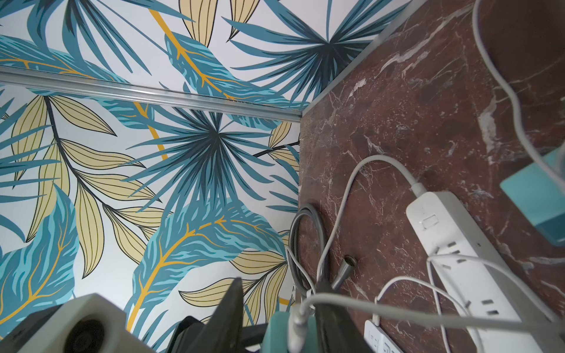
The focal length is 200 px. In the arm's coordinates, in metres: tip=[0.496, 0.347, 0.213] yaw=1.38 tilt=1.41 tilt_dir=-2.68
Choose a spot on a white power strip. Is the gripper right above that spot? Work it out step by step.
White power strip: at (448, 231)
Going straight down, the gripper lands at: (543, 285)
Error right in the image ≈ -0.032 m
Error up in the image ≈ 0.039 m
Image right, in the arm's axes = (cos(yaw), sin(yaw)) = (cos(1.38), sin(1.38)) = (0.190, 0.982)
Image up, in the arm's axes = (-sin(yaw), cos(yaw)) = (-0.982, 0.190)
Move = error right * image right + error up * image up = -0.032 * (0.190, 0.982) + 0.039 * (-0.982, 0.190) = (-0.044, -0.024) m
Goal = tip + move = (0.496, 0.347) + (-0.044, -0.024) = (0.452, 0.323) m
Distance to move = sqrt((-0.044)^2 + (-0.024)^2) = 0.050 m
Lined up (within 0.02 m)? 0.050 >= 0.02, so no
